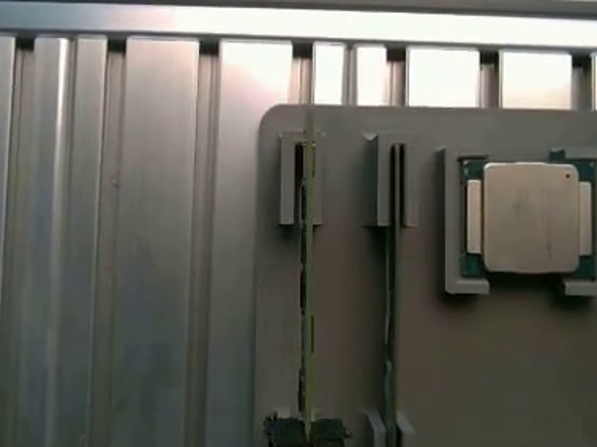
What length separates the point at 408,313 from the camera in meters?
0.254

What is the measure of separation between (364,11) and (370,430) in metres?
0.172

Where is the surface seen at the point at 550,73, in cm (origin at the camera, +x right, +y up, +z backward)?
(10.8, 6.4, -26.7)

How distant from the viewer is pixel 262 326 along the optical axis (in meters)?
0.257

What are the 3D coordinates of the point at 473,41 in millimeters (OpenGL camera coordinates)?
(75, 78, -266)

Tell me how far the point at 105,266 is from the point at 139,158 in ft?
0.156

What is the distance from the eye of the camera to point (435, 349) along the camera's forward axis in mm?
255

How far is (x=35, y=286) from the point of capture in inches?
10.20

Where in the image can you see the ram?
(305, 267)

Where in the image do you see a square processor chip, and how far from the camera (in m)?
(528, 218), 0.243 m

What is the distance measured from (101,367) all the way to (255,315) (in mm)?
68

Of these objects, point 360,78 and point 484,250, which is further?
point 360,78

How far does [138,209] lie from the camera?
0.854ft

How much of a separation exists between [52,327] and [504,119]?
0.208 metres

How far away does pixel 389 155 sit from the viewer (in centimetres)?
23.4

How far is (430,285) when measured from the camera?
0.255 metres

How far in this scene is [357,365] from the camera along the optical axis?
0.833ft
